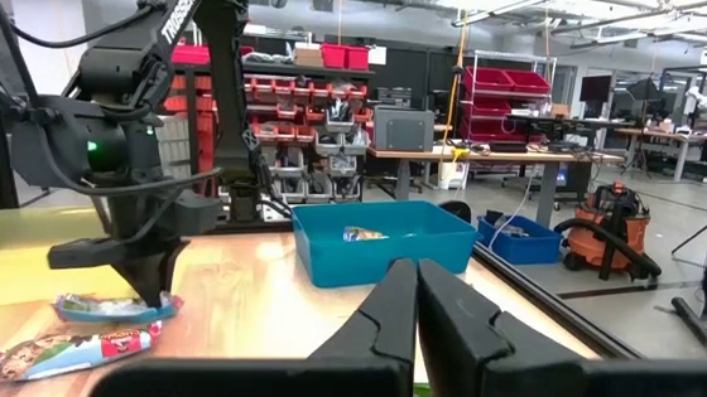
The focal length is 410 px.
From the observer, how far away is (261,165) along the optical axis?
0.73 metres

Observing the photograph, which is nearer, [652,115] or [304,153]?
[304,153]

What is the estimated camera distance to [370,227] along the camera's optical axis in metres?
0.73

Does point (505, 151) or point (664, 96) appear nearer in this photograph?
point (505, 151)

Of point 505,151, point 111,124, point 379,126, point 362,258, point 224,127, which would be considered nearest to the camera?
point 111,124

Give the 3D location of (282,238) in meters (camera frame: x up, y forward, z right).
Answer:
(-0.072, 0.735, -0.126)

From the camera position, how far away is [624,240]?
7.828ft

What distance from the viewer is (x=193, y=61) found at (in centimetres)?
243.5

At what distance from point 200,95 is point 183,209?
2331 mm

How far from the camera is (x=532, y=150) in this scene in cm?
286.6

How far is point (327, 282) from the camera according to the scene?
0.55m

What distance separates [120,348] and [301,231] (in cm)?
26.9

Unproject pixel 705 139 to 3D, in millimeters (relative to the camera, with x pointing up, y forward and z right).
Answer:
(679, 4416, 4017)

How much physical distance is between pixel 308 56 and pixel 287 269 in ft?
6.10

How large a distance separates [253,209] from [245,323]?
323 millimetres

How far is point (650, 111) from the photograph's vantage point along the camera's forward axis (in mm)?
4491

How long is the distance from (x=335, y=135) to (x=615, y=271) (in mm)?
1942

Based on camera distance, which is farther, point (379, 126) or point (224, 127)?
point (379, 126)

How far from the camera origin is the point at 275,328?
458 millimetres

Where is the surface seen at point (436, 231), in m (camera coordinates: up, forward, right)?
(-0.057, 0.703, 0.144)

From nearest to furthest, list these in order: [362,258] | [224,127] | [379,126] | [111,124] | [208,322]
[111,124]
[208,322]
[362,258]
[224,127]
[379,126]

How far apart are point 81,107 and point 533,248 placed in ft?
8.40

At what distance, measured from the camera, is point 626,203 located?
2.37 metres
